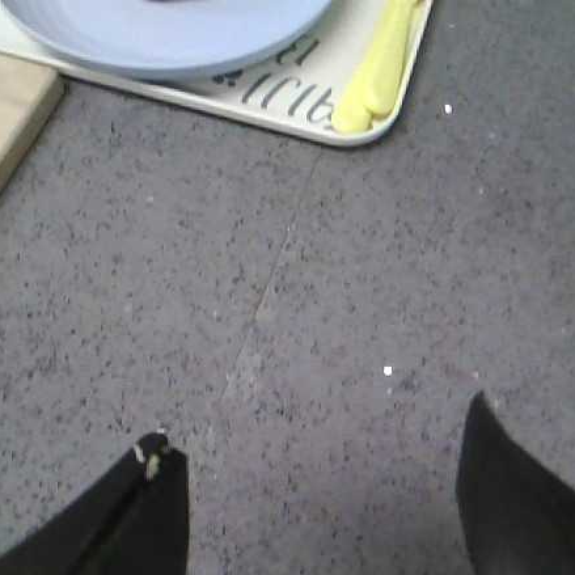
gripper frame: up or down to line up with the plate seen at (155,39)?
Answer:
In the gripper frame, the vertical direction toward the plate seen at (155,39) is up.
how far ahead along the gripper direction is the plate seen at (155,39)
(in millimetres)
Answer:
339 millimetres.
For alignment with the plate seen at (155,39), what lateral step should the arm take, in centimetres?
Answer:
For the plate seen at (155,39): 10 centimetres to the left.
